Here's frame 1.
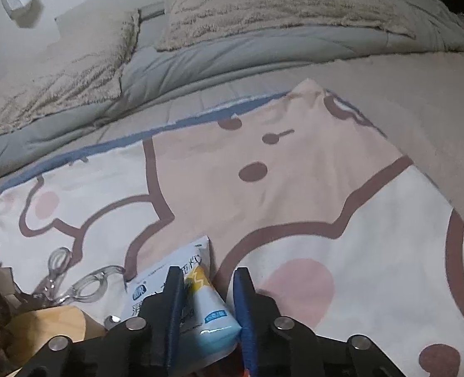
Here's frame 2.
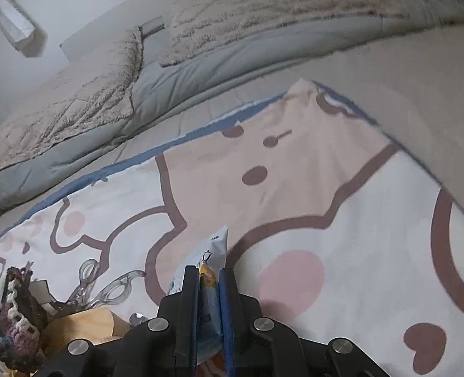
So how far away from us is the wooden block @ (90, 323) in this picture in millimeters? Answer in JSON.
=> {"answer_mm": 139}
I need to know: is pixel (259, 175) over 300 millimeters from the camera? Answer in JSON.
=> {"answer": false}
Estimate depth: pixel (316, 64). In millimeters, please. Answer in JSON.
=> {"answer_mm": 478}
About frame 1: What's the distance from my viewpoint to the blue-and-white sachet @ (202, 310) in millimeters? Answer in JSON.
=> {"answer_mm": 95}
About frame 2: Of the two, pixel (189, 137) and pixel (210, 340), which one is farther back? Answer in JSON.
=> {"answer": "pixel (189, 137)"}
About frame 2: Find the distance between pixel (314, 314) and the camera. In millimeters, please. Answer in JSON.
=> {"answer_mm": 113}
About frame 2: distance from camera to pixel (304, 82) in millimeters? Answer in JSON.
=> {"answer_mm": 280}
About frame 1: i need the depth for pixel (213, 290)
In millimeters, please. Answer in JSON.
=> {"answer_mm": 108}
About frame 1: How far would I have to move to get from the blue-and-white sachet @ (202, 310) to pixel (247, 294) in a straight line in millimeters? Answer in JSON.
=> {"answer_mm": 20}
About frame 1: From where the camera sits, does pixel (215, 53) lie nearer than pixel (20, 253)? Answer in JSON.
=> {"answer": false}
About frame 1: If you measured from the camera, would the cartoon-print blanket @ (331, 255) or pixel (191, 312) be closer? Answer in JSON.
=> {"answer": "pixel (191, 312)"}
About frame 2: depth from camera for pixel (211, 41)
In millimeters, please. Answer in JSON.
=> {"answer_mm": 557}
